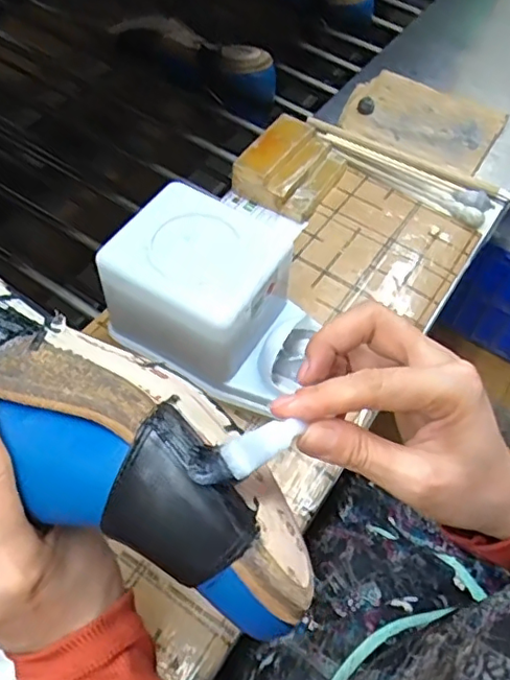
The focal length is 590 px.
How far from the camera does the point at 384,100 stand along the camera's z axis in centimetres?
68.5

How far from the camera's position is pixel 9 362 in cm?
23.5

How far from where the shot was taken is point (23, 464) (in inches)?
8.92

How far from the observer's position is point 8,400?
228 mm

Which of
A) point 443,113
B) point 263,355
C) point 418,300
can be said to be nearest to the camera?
point 263,355

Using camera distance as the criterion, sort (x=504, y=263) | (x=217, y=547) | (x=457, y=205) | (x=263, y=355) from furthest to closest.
(x=504, y=263)
(x=457, y=205)
(x=263, y=355)
(x=217, y=547)

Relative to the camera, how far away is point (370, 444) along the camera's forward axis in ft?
0.82

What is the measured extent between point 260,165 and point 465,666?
1.469ft

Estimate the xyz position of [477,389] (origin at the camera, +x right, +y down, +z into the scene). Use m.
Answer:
(0.093, 0.021, 0.245)

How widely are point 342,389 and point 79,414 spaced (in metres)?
0.10

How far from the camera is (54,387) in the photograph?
0.23 metres

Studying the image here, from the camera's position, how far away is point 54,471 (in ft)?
0.73

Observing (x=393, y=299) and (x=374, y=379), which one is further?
(x=393, y=299)

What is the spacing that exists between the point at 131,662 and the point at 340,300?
13.08 inches

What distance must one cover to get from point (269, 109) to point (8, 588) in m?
0.64

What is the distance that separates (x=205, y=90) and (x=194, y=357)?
429 mm

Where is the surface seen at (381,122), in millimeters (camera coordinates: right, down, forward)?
(144, -247, 659)

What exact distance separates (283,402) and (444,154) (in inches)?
19.68

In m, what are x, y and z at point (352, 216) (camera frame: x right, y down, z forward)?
(0.096, -0.122, 0.576)

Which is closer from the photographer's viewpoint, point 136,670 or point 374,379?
point 374,379

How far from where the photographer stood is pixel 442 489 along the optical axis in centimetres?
24.5

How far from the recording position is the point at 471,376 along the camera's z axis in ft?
0.81
